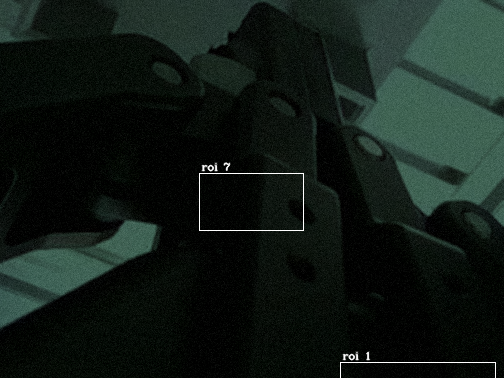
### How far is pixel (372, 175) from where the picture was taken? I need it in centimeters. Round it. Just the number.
12

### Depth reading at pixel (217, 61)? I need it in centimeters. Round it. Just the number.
14

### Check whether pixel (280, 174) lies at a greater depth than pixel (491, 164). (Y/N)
N.

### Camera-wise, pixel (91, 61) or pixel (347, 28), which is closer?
pixel (91, 61)

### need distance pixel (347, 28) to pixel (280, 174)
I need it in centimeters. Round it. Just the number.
21

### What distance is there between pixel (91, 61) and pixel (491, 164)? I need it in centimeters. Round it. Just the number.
27

